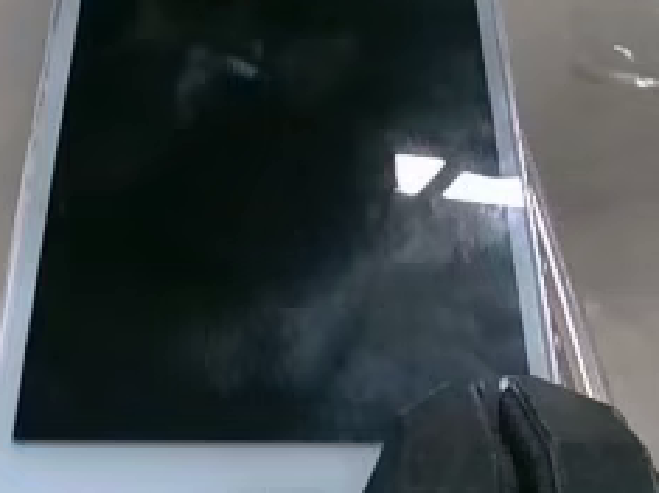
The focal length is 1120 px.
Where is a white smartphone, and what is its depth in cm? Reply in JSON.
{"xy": [276, 242], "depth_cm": 12.1}
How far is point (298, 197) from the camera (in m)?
0.12
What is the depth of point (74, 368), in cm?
10.9
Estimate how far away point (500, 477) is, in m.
0.08
